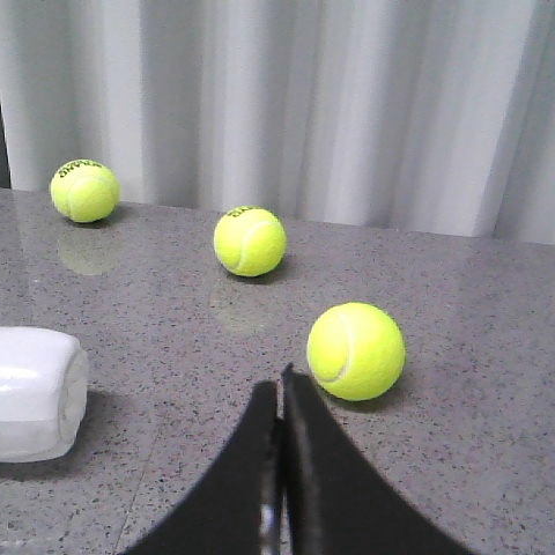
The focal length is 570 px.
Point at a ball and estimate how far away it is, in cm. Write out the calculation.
Location: (355, 349)
Endpoints: (307, 361), (403, 342)
Apparent size = √((403 - 307)² + (361 - 342)²) = 98 px
Real size ≈ 6.6 cm
Distance from the camera = focal length · real size / apparent size = 570 · 6.6 / 98 = 38.4 cm
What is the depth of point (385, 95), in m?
0.615
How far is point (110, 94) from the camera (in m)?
0.639
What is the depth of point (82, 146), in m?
0.693
